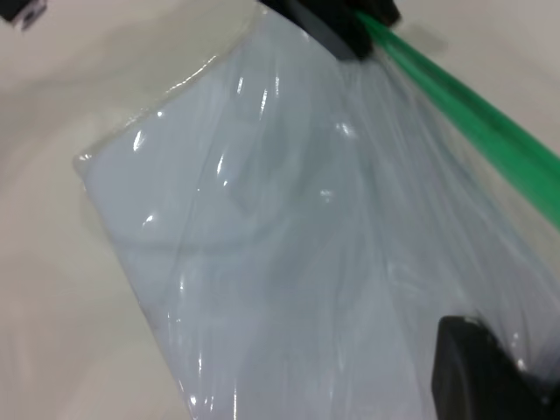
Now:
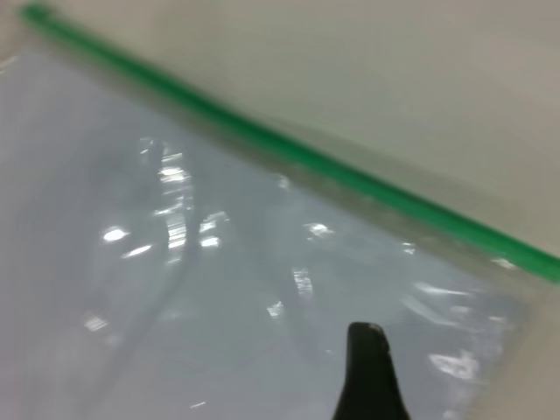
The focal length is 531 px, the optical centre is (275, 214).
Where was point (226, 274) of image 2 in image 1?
[454, 275]
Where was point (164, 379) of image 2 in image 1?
[361, 347]
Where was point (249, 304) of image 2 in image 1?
[470, 313]
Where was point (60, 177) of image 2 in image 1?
[320, 131]
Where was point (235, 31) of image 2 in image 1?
[541, 48]
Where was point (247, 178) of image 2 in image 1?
[507, 192]
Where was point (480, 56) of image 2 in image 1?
out of view
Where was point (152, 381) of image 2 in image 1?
[349, 345]
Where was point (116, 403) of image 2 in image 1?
[309, 350]
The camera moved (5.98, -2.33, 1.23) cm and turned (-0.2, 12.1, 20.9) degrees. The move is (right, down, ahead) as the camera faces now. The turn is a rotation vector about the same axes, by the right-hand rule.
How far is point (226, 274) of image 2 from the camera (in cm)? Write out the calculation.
Match in image 1: (454, 275)
Lens distortion: small
Corrected for the turn = (454, 275) rotated by (0.2, -12.1, -20.9) degrees = (347, 225)
Disparity in x = 347 − 226 = 121 px
Pixels from centre = 347 − 275 = 72 px
Depth = (focal length × move right − pixels from centre × move ahead) ÷ disparity = (531 × 5.98 − 72 × 1.23) ÷ 121 = (3175.38 − 88.56) ÷ 121 = 3086.82 ÷ 121 = 25.5 cm
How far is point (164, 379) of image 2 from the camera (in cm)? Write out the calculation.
Match in image 1: (361, 347)
Lens distortion: small
Corrected for the turn = (361, 347) rotated by (0.2, -12.1, -20.9) degrees = (291, 324)
Disparity in x = 291 − 164 = 127 px
Pixels from centre = 291 − 275 = 16 px
Depth = (focal length × move right − pixels from centre × move ahead) ÷ disparity = (531 × 5.98 − 16 × 1.23) ÷ 127 = (3175.38 − 19.68) ÷ 127 = 3155.7 ÷ 127 = 24.8 cm
